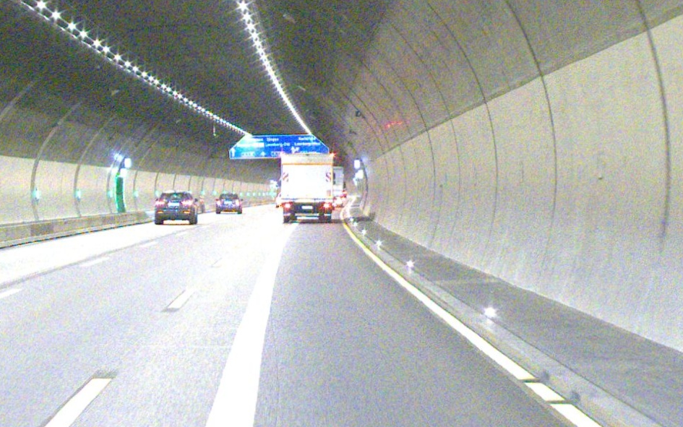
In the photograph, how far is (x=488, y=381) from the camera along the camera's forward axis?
64.6 ft

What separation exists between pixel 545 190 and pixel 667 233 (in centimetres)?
1313

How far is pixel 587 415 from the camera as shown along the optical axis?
16962 millimetres

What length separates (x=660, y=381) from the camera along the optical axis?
18.7m

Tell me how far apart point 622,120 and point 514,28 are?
29.2 feet

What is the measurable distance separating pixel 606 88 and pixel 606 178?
4.67 feet

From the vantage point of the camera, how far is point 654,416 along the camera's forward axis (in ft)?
52.5

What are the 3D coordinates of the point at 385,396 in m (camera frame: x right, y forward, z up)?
(0.33, 18.57, -1.36)

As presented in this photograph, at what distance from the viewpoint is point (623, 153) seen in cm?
2921

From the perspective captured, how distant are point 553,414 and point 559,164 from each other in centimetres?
1981

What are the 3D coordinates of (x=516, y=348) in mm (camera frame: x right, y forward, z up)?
(1690, 23983, -1296)

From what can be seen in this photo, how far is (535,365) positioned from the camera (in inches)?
846

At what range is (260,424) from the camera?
1612 cm

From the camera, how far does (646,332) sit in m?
24.1

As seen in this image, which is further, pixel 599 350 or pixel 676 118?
pixel 676 118

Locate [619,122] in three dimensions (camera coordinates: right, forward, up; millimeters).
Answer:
(3270, 29178, 1063)

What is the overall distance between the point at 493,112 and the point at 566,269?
577 inches

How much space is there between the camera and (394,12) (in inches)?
2184

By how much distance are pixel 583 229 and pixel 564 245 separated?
201 cm
